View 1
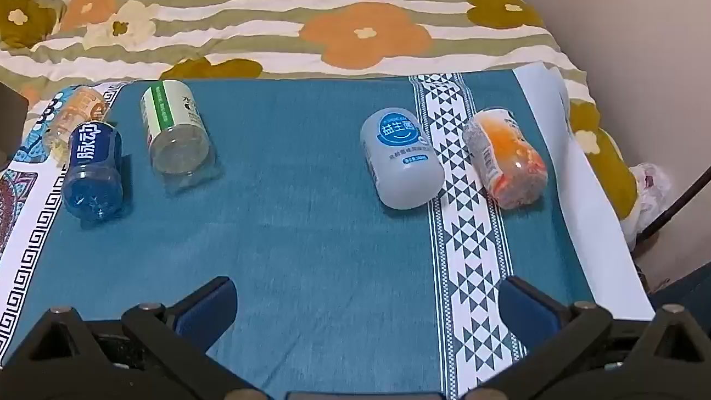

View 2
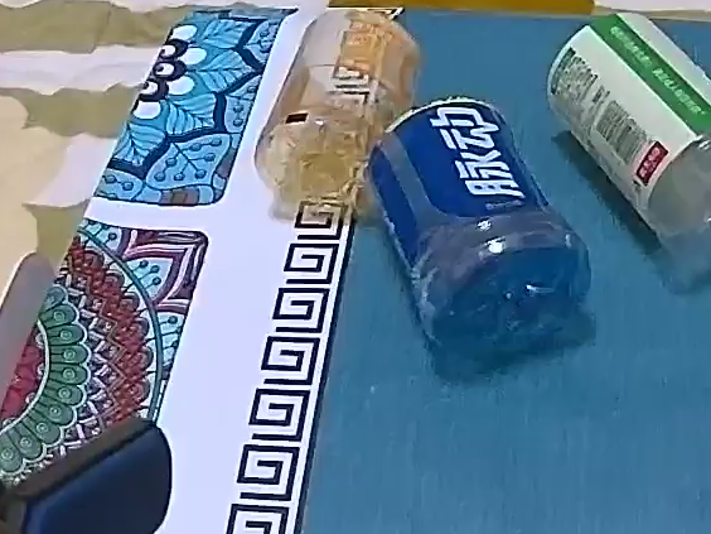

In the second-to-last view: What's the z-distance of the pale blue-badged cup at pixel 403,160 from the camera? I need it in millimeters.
Its depth is about 332 mm.
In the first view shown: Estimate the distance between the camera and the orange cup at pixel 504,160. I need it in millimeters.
344 mm or so.
